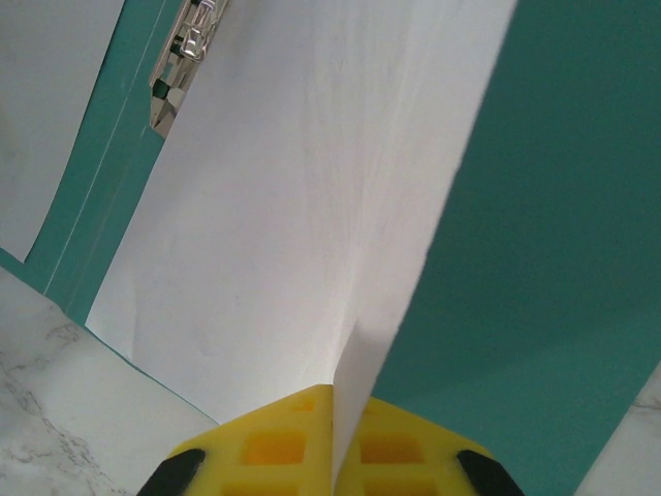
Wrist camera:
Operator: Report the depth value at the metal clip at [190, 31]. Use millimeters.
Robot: 191
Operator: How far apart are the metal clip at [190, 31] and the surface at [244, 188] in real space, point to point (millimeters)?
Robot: 81
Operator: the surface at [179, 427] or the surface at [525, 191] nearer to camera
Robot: surface at [525, 191]
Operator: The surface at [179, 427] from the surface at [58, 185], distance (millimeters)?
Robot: 141
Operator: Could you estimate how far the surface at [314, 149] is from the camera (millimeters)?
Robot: 173
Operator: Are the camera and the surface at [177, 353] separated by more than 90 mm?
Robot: Yep.
